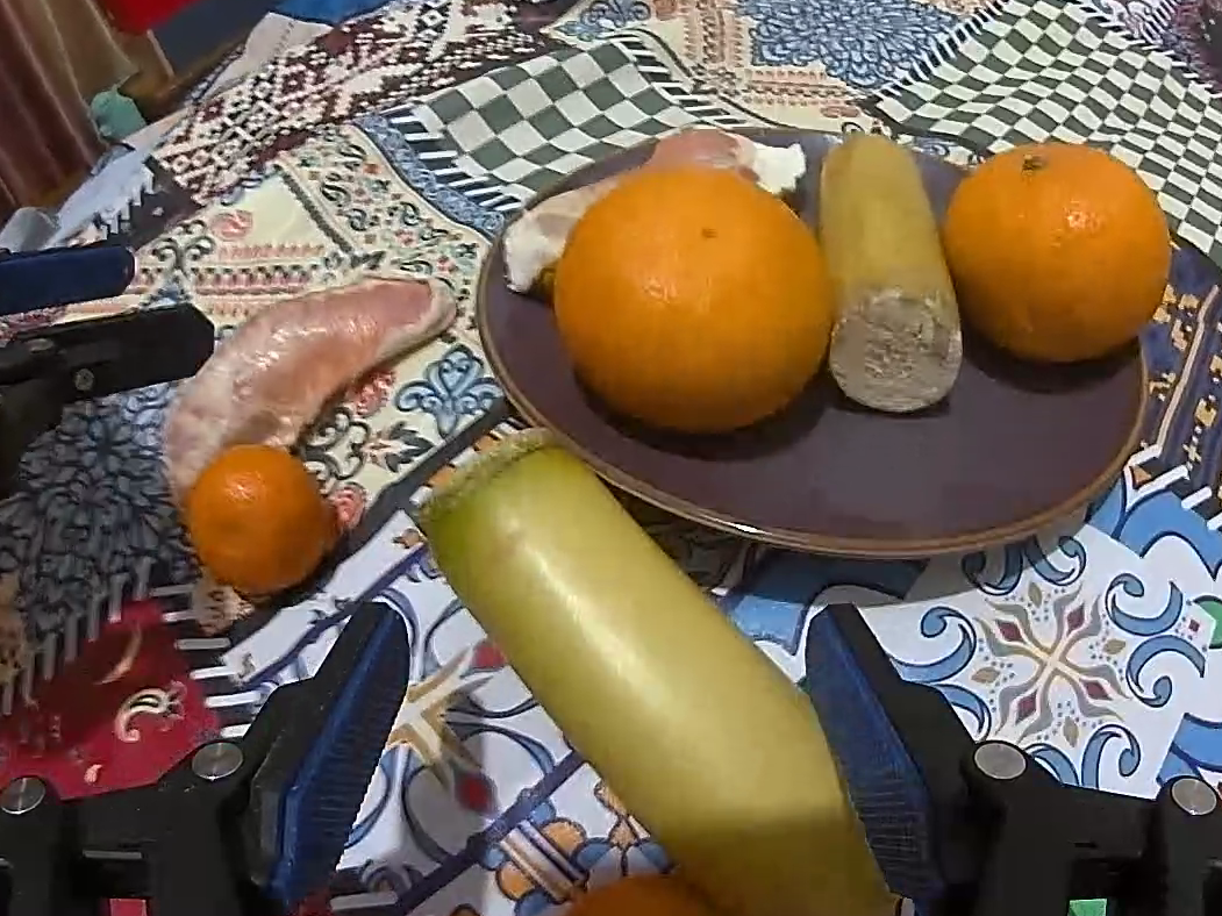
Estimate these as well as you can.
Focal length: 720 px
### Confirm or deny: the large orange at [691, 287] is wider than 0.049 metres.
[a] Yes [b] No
[a] Yes

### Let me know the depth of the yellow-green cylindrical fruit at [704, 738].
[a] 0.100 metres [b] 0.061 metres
[a] 0.100 metres

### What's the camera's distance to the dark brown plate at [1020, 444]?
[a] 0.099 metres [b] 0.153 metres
[b] 0.153 metres

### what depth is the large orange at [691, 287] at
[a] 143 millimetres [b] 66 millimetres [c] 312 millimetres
[a] 143 millimetres

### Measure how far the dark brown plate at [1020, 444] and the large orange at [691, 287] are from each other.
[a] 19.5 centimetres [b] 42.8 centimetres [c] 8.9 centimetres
[c] 8.9 centimetres

